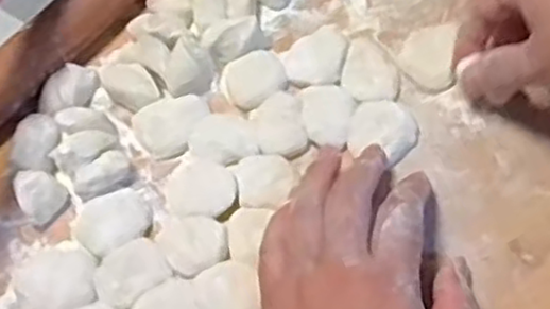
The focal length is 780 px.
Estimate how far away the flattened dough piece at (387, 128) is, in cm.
42.4
